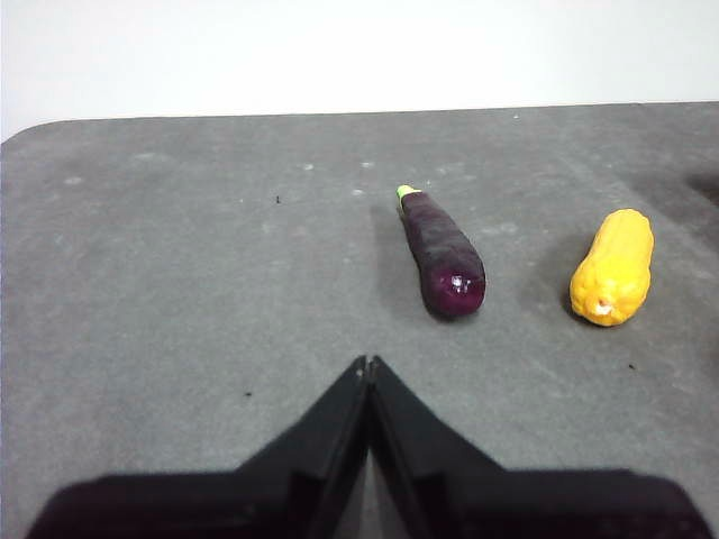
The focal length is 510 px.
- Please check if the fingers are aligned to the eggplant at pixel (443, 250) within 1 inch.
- No.
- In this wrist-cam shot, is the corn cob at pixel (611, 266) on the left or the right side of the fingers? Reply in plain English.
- Right, that's it.
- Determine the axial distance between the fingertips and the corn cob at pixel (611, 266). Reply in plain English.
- 7.1 inches along the approach axis.
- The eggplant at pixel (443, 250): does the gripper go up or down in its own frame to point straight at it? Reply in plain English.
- For pointing at the eggplant at pixel (443, 250), the required vertical shift in the gripper's frame is down.
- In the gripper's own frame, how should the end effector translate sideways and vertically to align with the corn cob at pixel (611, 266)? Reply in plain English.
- Move the gripper 5.9 inches to the right and 1.4 inches down.
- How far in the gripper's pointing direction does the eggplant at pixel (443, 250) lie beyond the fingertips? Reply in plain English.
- The eggplant at pixel (443, 250): 7.9 inches.
